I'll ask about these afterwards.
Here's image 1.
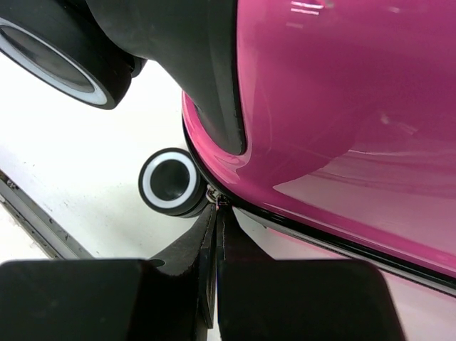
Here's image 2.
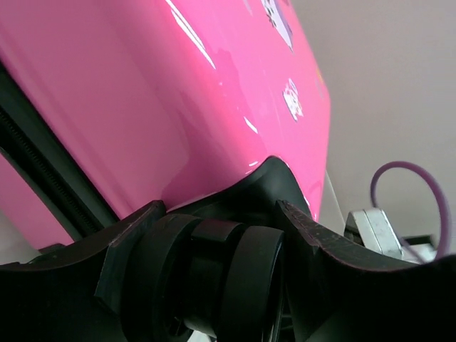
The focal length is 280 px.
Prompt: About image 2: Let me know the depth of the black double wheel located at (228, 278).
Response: 8.4 centimeters

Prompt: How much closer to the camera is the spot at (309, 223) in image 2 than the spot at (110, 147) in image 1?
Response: 19.5 centimeters

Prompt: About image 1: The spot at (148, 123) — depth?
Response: 30.5 centimeters

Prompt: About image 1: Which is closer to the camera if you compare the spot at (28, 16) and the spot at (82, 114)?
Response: The spot at (28, 16)

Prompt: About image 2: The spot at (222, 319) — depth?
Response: 7.9 centimeters

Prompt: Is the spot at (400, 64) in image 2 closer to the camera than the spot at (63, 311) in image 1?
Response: No

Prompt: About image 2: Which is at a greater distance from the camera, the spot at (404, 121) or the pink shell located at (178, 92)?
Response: The spot at (404, 121)

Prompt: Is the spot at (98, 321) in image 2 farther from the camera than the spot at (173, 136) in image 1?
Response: No

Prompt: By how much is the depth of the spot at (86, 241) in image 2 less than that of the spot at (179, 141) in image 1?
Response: 20.1 centimeters

